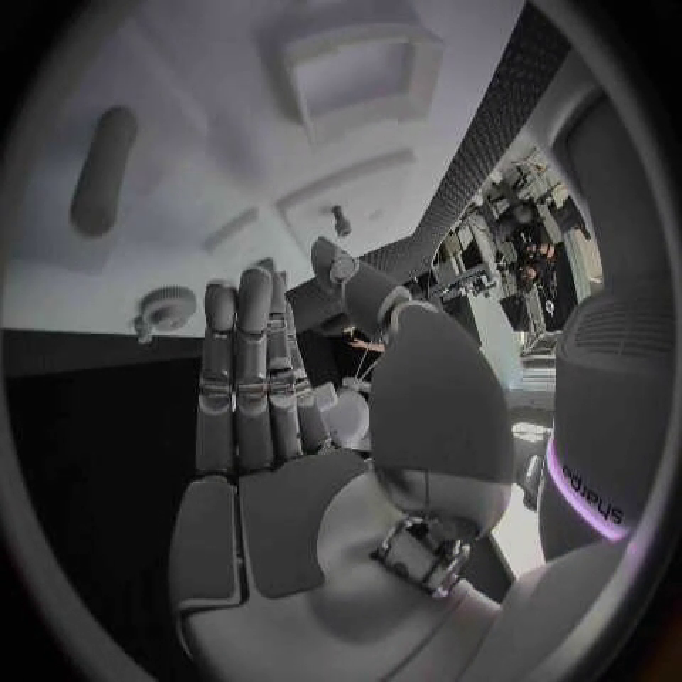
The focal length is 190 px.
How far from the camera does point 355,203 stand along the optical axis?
15.4 centimetres

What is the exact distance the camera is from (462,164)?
0.456 feet

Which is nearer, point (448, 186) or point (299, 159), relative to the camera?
point (299, 159)

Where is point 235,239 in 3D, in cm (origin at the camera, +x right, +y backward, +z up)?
(-8.2, -13.3, 6.5)

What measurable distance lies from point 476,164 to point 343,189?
161 millimetres

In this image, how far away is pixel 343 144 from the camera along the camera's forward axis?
9.5 centimetres

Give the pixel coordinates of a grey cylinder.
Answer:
[103, 171]

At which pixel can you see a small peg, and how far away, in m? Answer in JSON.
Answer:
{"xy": [341, 219], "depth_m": 0.140}

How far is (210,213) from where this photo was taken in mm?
99

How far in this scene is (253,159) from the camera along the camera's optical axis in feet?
0.270

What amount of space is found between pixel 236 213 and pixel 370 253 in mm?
222

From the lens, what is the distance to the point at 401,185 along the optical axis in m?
0.149

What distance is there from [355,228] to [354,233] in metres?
0.012

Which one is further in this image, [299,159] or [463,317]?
[463,317]

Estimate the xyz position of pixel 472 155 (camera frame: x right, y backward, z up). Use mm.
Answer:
(137, -127, 148)

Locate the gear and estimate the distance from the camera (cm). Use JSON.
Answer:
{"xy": [166, 304], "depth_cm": 13.8}

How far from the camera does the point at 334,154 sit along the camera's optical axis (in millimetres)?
100

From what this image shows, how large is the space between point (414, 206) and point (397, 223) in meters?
0.031

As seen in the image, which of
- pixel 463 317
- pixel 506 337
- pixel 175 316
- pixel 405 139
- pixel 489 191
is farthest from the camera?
pixel 506 337

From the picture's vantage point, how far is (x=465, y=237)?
2063mm
